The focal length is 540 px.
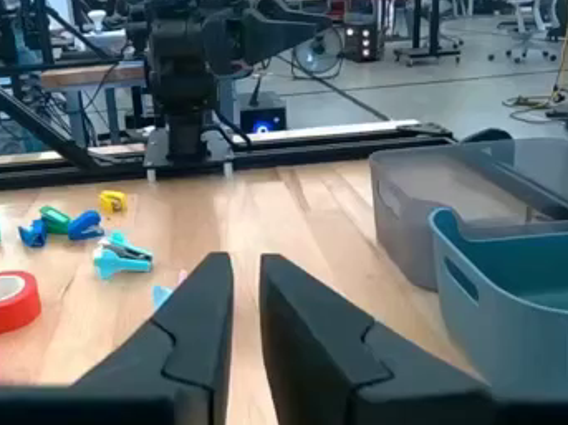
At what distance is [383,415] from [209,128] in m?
0.727

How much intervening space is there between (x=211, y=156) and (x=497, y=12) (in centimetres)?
473.8

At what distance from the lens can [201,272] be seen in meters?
0.094

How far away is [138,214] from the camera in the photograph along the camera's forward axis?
619 mm

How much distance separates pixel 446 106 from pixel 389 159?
3.189 m

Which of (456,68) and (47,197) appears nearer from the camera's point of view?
(47,197)

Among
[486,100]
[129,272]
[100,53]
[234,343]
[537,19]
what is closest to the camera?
[234,343]

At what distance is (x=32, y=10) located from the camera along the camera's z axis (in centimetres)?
199.1

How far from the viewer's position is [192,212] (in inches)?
24.48

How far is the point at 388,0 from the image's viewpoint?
4.528m

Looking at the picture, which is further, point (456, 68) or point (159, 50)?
point (456, 68)

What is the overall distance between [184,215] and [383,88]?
366.8cm

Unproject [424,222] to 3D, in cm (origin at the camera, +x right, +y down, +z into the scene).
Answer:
(10.5, 0.7, 43.8)

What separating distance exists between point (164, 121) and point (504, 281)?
19.10 inches

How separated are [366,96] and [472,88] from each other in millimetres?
749

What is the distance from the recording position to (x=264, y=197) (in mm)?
662

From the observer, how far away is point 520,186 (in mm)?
576

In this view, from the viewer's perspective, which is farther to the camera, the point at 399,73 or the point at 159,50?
the point at 399,73

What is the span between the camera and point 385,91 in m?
3.943

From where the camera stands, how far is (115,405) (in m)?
0.034

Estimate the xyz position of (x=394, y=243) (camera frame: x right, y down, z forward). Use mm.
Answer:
(94, 27, 492)

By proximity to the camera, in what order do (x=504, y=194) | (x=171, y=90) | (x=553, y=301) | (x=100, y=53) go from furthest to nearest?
(x=100, y=53) → (x=171, y=90) → (x=504, y=194) → (x=553, y=301)

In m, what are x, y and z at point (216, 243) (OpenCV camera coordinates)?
(-0.071, 0.032, 0.548)
